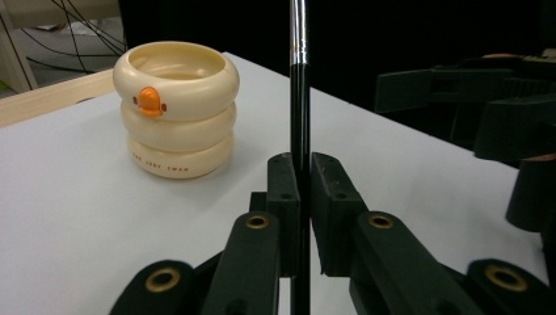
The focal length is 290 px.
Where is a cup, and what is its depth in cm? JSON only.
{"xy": [177, 108], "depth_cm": 21.4}
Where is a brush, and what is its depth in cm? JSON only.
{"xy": [299, 99], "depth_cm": 9.2}
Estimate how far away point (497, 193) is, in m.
0.342
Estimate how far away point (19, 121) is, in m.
0.321
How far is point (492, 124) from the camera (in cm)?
10.6
